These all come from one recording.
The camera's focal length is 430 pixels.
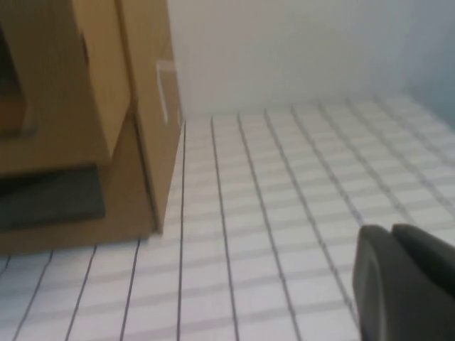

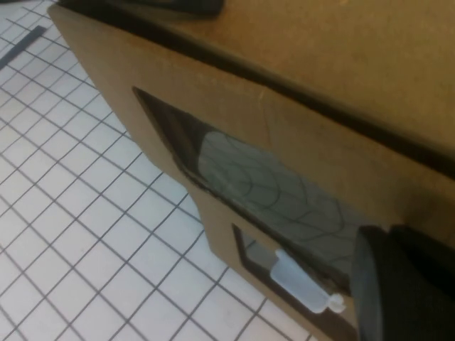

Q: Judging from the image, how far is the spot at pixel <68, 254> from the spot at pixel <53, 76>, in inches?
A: 12.6 inches
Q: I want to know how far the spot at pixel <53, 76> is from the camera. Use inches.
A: 26.1 inches
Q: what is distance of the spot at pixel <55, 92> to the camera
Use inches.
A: 25.0 inches
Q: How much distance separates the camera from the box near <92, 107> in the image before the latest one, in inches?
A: 12.5 inches
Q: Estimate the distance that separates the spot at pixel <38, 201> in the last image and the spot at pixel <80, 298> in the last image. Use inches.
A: 5.6 inches
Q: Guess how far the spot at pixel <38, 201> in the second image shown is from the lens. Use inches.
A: 20.3 inches
